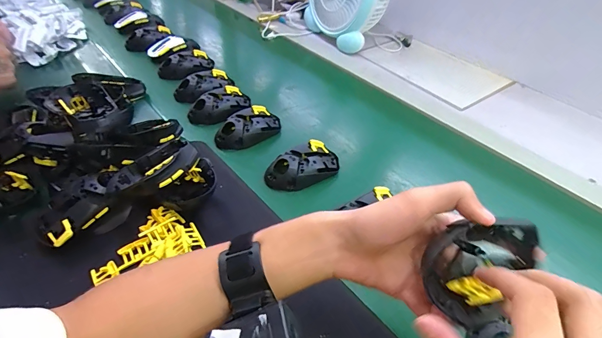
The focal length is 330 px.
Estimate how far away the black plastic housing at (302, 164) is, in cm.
50.2
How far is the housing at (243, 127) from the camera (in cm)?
56.5
